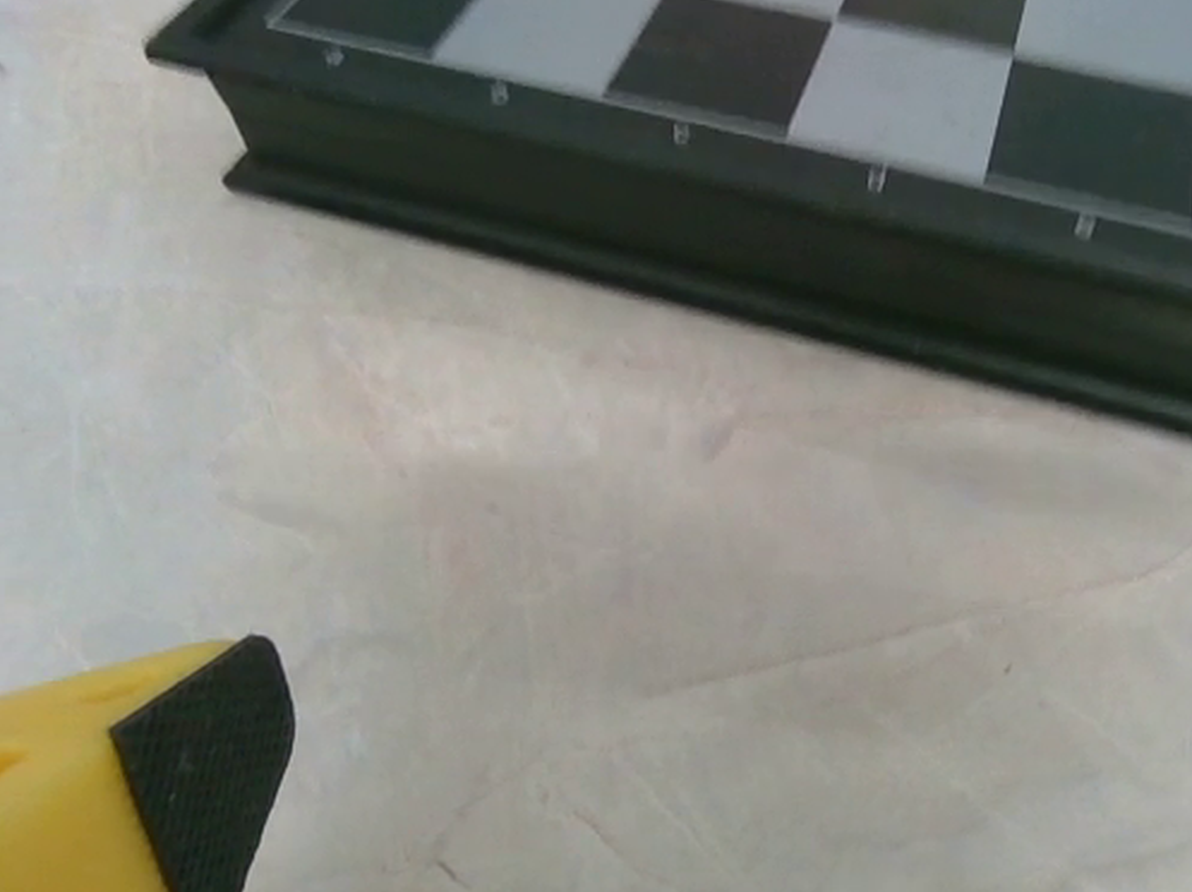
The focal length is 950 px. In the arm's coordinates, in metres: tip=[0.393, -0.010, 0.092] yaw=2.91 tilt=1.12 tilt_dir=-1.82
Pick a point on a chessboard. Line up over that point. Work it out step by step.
Chessboard: pixel (943, 25)
Where the gripper would land: (733, 839)
Error right in the image ≈ 0.046 m
Error up in the image ≈ 0.154 m
Image right, in the arm's axes = (cos(yaw), sin(yaw)) = (cos(2.91), sin(2.91)) = (-0.973, 0.230)
Image up, in the arm's axes = (-sin(yaw), cos(yaw)) = (-0.230, -0.973)
Move = error right × image right + error up × image up = 0.046 × (-0.973, 0.230) + 0.154 × (-0.230, -0.973) = (-0.080, -0.139) m
Goal = tip + move = (0.393, -0.010) + (-0.080, -0.139) = (0.313, -0.149) m
Length of the move = √((-0.080)² + (-0.139)²) = 0.160 m
Lined up to begin with (within 0.02 m)? 0.160 ≥ 0.02, so no
